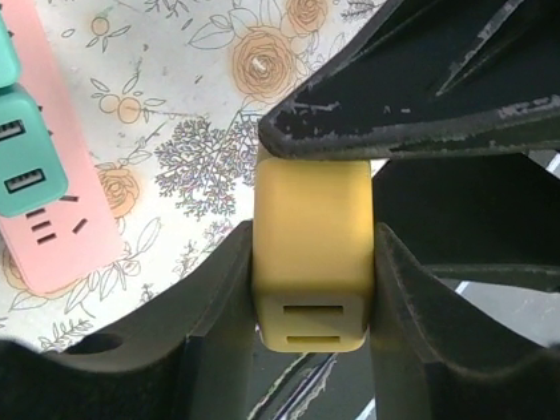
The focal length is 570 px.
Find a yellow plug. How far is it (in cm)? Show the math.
Position in the image: (314, 221)
Opposite edges: (254, 250), (373, 253)
Size in pixels = sqrt((373 - 254)**2 + (253 - 250)**2) = 119 px
Physical size ~ 2.5 cm
Depth = focal length * physical size / size in pixels = 570 * 2.5 / 119 = 12.0 cm
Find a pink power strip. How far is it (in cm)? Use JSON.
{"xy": [64, 238], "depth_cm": 24.9}
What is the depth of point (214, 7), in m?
0.296
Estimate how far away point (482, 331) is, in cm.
7.7
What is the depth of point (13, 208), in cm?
19.4
